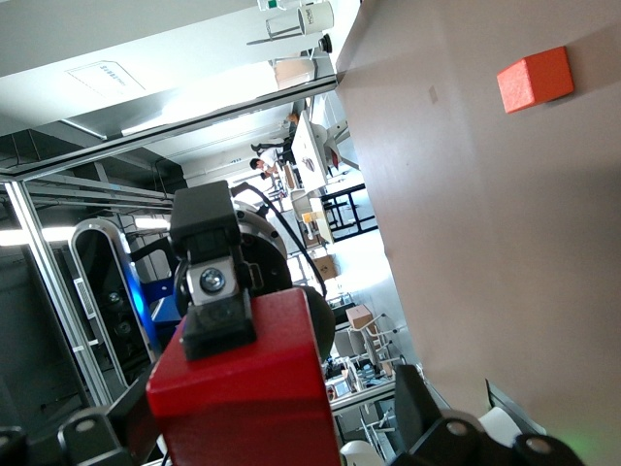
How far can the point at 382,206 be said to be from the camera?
126.0 centimetres

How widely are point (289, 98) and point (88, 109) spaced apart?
8.787ft

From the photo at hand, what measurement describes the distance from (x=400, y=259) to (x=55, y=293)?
3.858 feet

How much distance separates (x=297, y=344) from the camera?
0.112 meters

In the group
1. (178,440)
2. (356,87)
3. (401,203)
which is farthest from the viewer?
(356,87)

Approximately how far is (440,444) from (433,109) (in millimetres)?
711

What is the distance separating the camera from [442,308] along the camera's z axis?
3.253 feet

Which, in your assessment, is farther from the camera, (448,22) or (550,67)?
(448,22)

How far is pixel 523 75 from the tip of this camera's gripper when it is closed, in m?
0.402

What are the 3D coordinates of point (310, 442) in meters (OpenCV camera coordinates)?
(-0.001, 0.064, 0.115)

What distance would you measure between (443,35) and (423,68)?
0.101 m

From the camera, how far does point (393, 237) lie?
4.075 feet

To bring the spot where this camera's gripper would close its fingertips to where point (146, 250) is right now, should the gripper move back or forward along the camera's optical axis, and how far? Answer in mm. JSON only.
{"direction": "forward", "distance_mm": 95}

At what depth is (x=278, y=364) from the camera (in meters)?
0.110

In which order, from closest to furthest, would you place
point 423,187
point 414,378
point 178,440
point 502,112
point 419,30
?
point 178,440, point 414,378, point 502,112, point 419,30, point 423,187

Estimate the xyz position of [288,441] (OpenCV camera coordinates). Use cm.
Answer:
(-0.7, 6.3, 11.4)

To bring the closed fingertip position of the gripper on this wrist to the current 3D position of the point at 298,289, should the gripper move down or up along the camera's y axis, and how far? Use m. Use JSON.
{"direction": "up", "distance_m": 0.038}

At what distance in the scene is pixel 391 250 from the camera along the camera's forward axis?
1.318m

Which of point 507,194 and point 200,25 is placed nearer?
point 507,194

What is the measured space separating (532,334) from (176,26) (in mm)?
2636

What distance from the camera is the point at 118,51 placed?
8.127 feet

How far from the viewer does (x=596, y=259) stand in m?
0.439

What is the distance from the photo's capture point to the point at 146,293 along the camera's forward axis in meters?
0.273

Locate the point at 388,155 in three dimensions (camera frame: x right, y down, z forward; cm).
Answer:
(21.0, -21.9, 104.5)

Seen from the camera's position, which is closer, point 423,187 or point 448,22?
point 448,22

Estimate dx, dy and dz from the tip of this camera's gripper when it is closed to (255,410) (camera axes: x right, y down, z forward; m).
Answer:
(-0.006, -0.008, -0.053)

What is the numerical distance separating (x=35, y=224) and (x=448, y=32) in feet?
4.506
